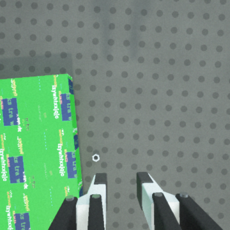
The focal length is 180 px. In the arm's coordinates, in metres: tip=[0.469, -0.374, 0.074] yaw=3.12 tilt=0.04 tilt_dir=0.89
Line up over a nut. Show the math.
Nut: pixel (96, 159)
Where the gripper would land: (117, 151)
Offset right in the picture ~ -0.032 m
Offset up in the picture ~ -0.011 m
Picture right, in the arm's axes = (cos(yaw), sin(yaw)) = (cos(3.12), sin(3.12)) = (-1.000, 0.022)
Picture up, in the arm's axes = (-sin(yaw), cos(yaw)) = (-0.022, -1.000)
Move = offset right * picture right + offset up * picture up = -0.032 * (-1.000, 0.022) + (-0.011) * (-0.022, -1.000) = (0.032, 0.010) m
Target = tip + move = (0.469, -0.374) + (0.032, 0.010) = (0.501, -0.364) m
Length of the move = sqrt(0.032**2 + 0.010**2) = 0.034 m
Lined up before moving (within 0.02 m)? 0.034 >= 0.02, so no
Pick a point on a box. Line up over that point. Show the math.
Box: pixel (24, 149)
Where the gripper would land: (117, 151)
Offset right in the picture ~ -0.123 m
Offset up in the picture ~ 0.012 m
Picture right, in the arm's axes = (cos(yaw), sin(yaw)) = (cos(3.12), sin(3.12)) = (-1.000, 0.022)
Picture up, in the arm's axes = (-sin(yaw), cos(yaw)) = (-0.022, -1.000)
Move = offset right * picture right + offset up * picture up = -0.123 * (-1.000, 0.022) + 0.012 * (-0.022, -1.000) = (0.123, -0.015) m
Target = tip + move = (0.469, -0.374) + (0.123, -0.015) = (0.592, -0.389) m
Length of the move = sqrt(0.123**2 + (-0.015)**2) = 0.124 m
Lined up before moving (within 0.02 m)? 0.124 >= 0.02, so no
